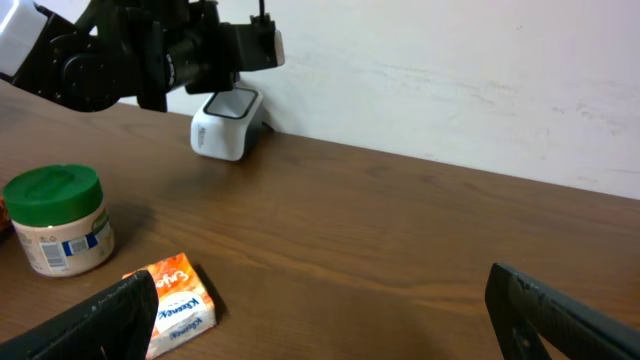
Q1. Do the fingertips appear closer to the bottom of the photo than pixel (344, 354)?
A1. No.

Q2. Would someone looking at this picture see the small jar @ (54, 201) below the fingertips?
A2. No.

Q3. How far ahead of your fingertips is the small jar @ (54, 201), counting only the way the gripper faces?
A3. 0.146 m.

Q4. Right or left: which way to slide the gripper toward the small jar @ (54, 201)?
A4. Left.

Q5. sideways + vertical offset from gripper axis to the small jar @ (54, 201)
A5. Left 0.205 m, then down 0.048 m.

